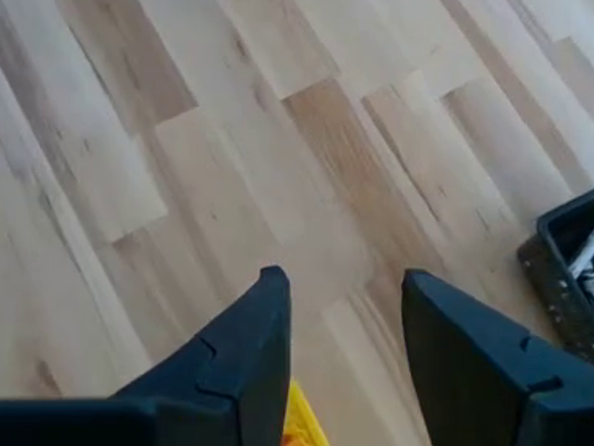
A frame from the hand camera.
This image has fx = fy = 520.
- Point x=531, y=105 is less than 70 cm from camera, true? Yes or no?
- Yes
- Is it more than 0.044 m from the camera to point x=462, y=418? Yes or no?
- Yes
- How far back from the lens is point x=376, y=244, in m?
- 0.297 m
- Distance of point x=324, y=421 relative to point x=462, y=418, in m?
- 0.209 m
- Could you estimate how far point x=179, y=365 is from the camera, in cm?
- 6.6 cm
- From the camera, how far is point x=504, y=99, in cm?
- 32.9 cm
